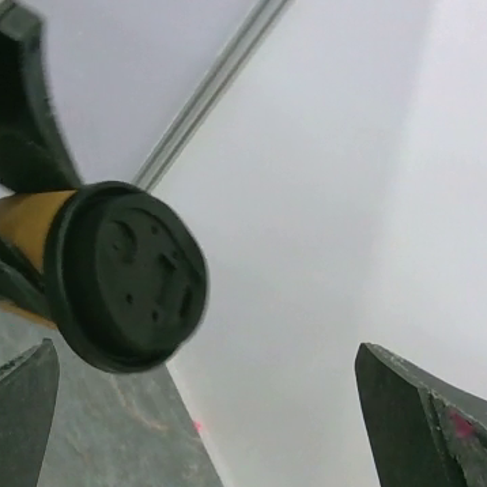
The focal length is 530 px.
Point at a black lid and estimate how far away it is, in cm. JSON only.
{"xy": [124, 263], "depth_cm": 22.3}
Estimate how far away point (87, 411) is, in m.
0.772
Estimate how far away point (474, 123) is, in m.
0.608
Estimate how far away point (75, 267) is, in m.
0.212
